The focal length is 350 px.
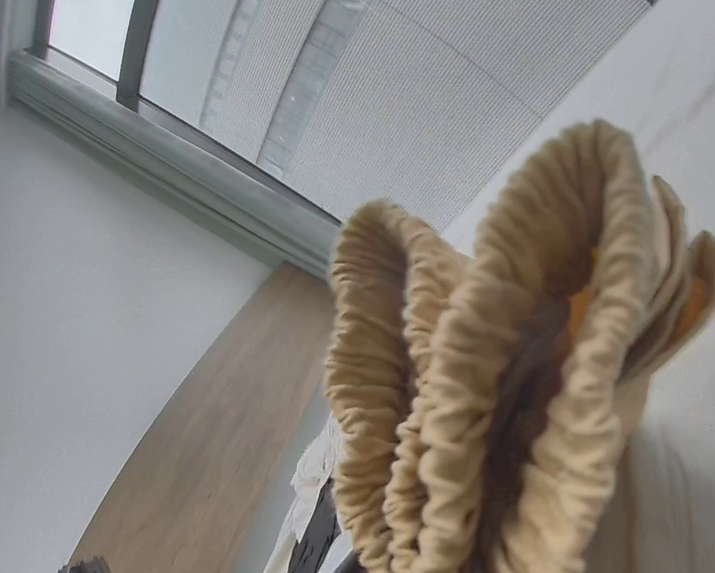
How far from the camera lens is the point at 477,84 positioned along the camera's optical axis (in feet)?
3.446

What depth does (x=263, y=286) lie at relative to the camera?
143.8cm

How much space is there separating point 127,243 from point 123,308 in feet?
1.037

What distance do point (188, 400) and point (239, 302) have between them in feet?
1.495

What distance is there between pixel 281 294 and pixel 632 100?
1288 mm

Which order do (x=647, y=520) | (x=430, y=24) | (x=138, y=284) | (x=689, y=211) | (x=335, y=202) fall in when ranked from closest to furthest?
(x=647, y=520) → (x=689, y=211) → (x=430, y=24) → (x=138, y=284) → (x=335, y=202)

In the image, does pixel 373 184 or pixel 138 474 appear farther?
pixel 373 184

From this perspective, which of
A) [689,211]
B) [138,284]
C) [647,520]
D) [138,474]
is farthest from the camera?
[138,284]

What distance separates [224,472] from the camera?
0.922 m

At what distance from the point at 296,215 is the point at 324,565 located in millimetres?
1203

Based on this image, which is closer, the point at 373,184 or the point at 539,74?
the point at 539,74

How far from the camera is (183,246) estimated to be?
1446 millimetres

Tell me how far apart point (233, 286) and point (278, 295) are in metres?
0.186

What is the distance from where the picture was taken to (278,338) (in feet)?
4.248

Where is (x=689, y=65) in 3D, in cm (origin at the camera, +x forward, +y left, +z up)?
(32.2, -43.8, 33.8)

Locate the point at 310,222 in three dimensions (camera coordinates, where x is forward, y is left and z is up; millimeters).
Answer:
(1409, 186, 250)

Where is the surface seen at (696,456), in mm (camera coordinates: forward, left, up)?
(122, -184, -89)

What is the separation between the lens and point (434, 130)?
118.6 centimetres

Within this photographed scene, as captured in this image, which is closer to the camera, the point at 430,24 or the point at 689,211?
the point at 689,211

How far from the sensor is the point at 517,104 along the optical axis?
102.3cm

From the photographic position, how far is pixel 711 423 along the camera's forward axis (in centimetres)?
12.4

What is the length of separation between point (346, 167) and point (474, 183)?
498mm

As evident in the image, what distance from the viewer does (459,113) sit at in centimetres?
112.2
